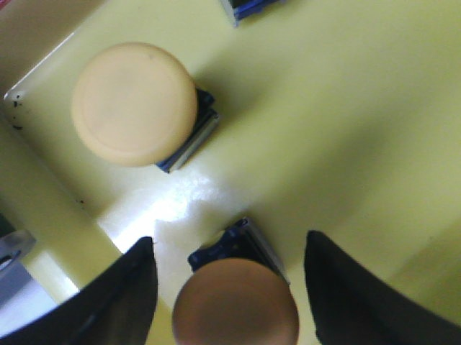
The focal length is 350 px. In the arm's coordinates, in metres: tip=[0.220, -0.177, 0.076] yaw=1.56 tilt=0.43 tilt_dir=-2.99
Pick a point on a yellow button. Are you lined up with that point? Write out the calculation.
Yellow button: pixel (135, 100)
Going straight down, the gripper lands at: (237, 261)
Offset right in the image ≈ -0.029 m
Offset up in the image ≈ 0.051 m
Image right, in the arm's axes = (cos(yaw), sin(yaw)) = (cos(1.56), sin(1.56)) = (0.011, 1.000)
Image up, in the arm's axes = (-sin(yaw), cos(yaw)) = (-1.000, 0.011)
Move = offset right × image right + offset up × image up = -0.029 × (0.011, 1.000) + 0.051 × (-1.000, 0.011) = (-0.051, -0.028) m
New position = tip + move = (0.220, -0.177) + (-0.051, -0.028) = (0.169, -0.205) m
Length of the move = √((-0.051)² + (-0.028)²) = 0.058 m
Lined up (within 0.02 m)? 0.058 ≥ 0.02, so no
